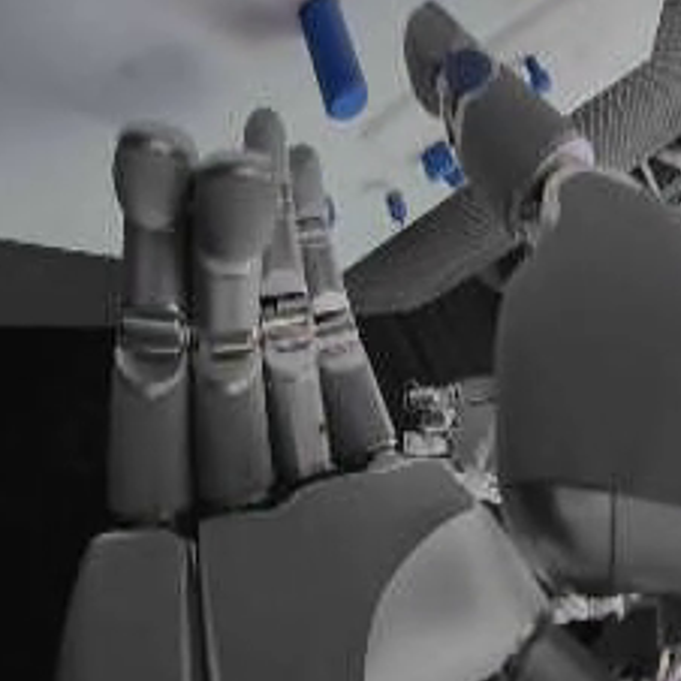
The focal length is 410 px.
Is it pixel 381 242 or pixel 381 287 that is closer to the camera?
pixel 381 242

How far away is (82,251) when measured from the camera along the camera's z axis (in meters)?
0.241

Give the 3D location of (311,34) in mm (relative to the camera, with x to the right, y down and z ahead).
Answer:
(-13, -87, 127)

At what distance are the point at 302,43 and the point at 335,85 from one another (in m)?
0.050

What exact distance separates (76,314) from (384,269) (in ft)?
1.164

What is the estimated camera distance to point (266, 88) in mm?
171

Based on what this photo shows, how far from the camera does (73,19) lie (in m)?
0.106

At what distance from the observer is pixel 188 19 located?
125 millimetres

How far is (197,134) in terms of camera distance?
18.1 cm

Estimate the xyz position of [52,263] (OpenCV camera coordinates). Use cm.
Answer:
(-19.7, -3.1, 24.0)

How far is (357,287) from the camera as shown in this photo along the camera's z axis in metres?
0.547

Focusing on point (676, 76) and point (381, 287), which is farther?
point (381, 287)

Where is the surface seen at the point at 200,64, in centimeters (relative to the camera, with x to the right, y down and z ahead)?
(-6.1, -8.7, 14.6)

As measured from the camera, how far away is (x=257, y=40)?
0.145 m

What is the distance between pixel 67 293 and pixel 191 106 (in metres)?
0.194

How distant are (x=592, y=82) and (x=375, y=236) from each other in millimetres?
232

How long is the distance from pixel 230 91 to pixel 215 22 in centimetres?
3.5

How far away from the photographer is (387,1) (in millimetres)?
146

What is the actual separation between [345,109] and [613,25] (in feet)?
0.733

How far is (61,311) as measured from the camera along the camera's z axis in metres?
0.301
